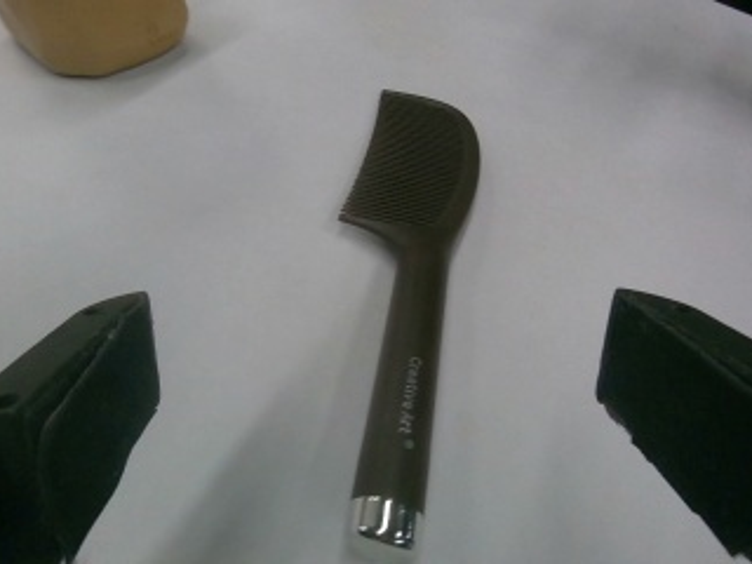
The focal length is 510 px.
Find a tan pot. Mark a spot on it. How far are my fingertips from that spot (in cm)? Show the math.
Where the fingertips would meet: at (373, 311), depth ≈ 11.2 cm
Tan pot: at (90, 38), depth ≈ 21.7 cm
Ahead = object depth - fingertip depth = 21.7 - 11.2 = 10.5 cm
Right of the fingertips ≈ -11.1 cm
Down from the fingertips ≈ -11.1 cm
Straight-line distance = sqrt(ahead^2 + right^2 + down^2) = sqrt(10.5^2 + (-11.1)^2 + (-11.1)^2) = 18.9 cm
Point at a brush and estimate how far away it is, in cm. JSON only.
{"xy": [407, 203], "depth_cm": 21.0}
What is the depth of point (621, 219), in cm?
23.7
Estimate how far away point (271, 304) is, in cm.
17.7
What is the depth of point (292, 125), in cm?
23.8
